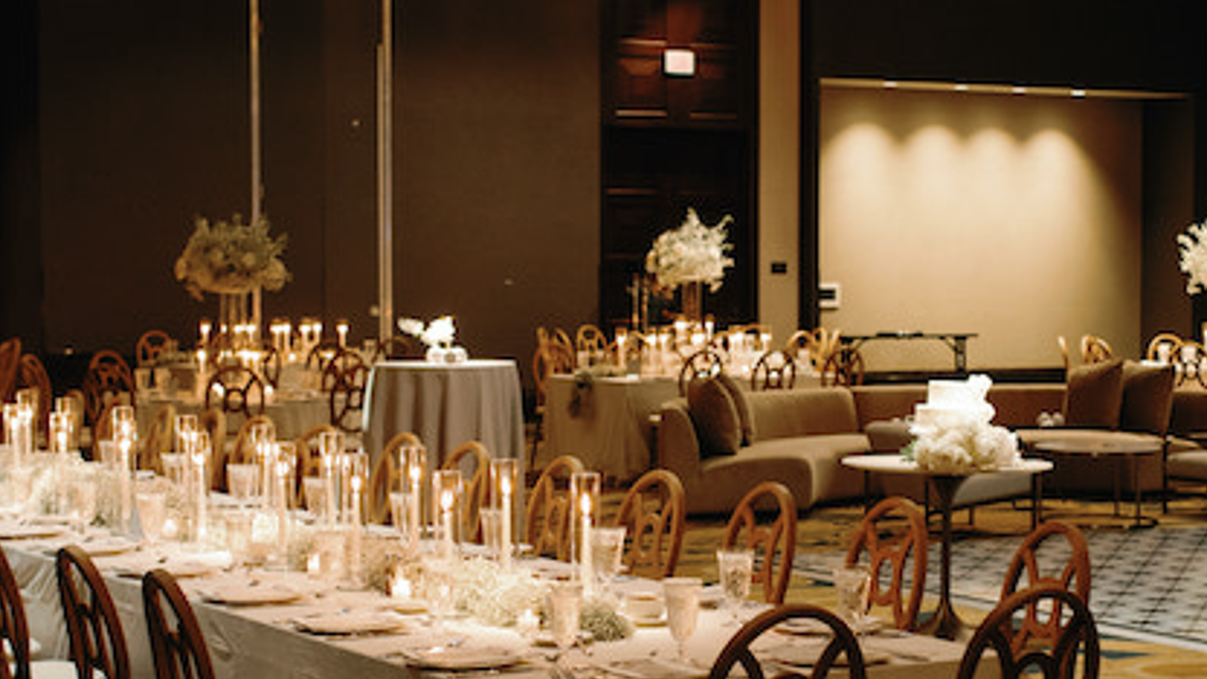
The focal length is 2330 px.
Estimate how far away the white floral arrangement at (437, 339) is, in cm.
1333.6
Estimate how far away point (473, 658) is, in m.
4.996
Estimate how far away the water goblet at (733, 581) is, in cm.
544.1
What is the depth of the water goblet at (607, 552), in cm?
543.4
